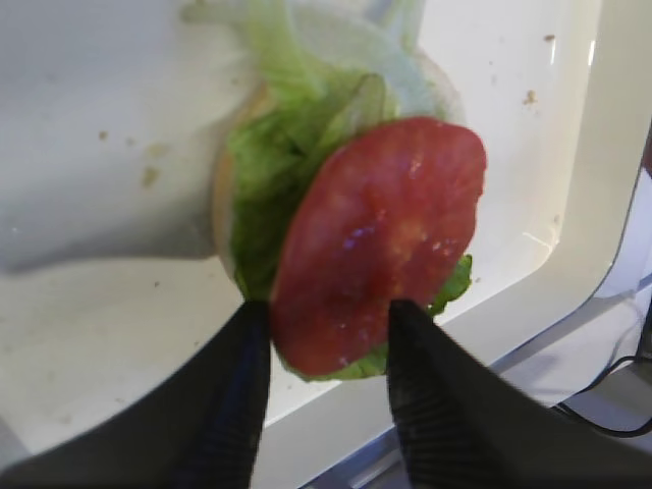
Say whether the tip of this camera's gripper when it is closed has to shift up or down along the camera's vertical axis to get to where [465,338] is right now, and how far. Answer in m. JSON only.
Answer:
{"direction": "down", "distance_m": 0.026}

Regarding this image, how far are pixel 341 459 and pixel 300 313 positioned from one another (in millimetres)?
108

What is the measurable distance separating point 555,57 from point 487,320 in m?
0.118

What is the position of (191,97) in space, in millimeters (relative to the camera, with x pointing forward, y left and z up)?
(124, 34, 31)

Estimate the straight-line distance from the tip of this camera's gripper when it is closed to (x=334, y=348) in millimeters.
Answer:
11

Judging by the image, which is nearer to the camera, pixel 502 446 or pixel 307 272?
pixel 502 446

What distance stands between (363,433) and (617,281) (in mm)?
196

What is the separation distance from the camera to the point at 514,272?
24.3 cm

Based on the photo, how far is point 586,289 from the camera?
0.785ft

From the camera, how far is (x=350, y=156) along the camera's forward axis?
0.371 feet

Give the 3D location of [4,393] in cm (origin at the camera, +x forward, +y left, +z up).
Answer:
(13.5, 8.7, -4.6)

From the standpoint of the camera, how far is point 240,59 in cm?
12.6

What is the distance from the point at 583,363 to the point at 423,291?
0.401 metres

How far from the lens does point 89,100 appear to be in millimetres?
113

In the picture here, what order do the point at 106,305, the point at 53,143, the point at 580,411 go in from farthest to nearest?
the point at 580,411, the point at 106,305, the point at 53,143

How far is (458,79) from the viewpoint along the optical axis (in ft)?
0.548

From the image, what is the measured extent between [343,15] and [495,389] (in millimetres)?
98

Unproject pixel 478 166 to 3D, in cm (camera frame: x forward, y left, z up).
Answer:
(14.2, -4.3, 1.6)

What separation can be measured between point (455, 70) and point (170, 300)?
0.380ft

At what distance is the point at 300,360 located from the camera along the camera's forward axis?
12.7cm

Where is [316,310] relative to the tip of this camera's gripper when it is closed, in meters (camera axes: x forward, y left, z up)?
(0.001, 0.004, 0.006)

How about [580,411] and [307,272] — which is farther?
[580,411]

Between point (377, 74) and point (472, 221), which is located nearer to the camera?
point (377, 74)

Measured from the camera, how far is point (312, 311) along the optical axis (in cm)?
12.1

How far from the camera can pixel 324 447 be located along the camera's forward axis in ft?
0.656

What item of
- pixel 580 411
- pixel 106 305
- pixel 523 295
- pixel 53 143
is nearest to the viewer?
pixel 53 143

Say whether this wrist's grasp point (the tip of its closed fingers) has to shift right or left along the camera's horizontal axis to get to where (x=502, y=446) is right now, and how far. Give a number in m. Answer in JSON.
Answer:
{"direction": "right", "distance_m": 0.020}
